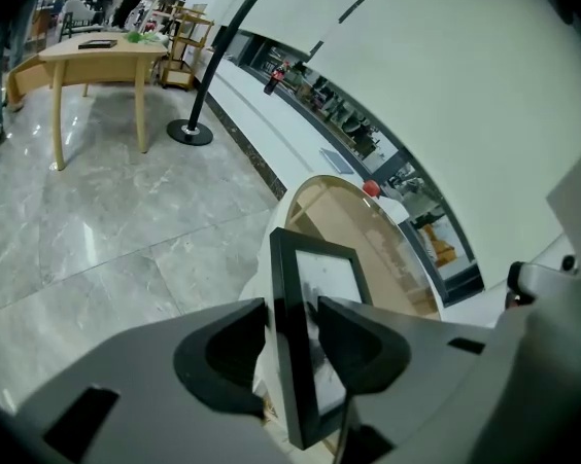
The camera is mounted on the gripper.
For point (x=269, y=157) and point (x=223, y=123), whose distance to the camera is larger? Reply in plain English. I'd go with point (x=223, y=123).
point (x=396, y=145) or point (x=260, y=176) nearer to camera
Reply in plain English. Point (x=396, y=145) is nearer the lens.
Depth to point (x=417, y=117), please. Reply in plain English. Point (x=417, y=117) sits about 0.50 metres away.
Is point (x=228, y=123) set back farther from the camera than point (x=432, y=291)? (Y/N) Y.
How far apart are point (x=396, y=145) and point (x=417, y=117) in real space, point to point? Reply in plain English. 0.18 metres or so.
